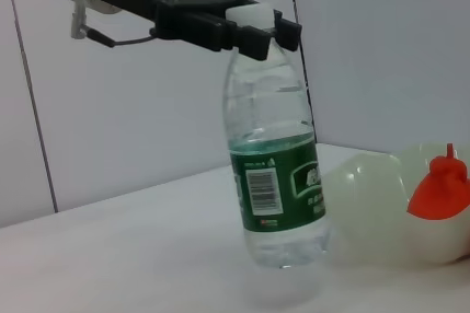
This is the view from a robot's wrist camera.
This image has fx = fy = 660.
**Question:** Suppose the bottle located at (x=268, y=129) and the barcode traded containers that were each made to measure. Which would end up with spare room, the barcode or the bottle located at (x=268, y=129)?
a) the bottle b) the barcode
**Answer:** b)

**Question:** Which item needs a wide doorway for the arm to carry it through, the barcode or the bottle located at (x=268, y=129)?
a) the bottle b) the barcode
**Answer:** a)

